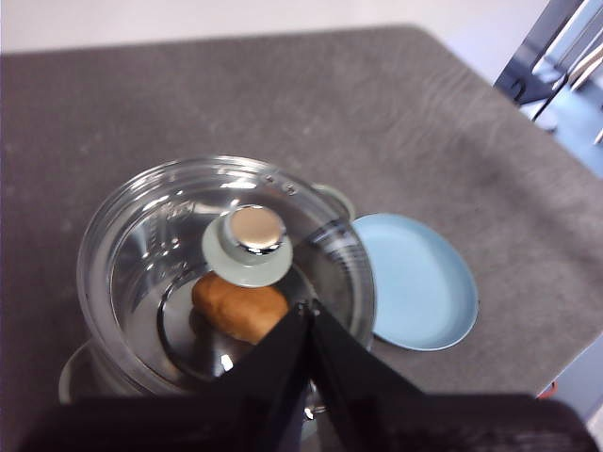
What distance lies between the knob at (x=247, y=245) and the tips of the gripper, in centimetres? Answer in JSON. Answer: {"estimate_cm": 18.5}
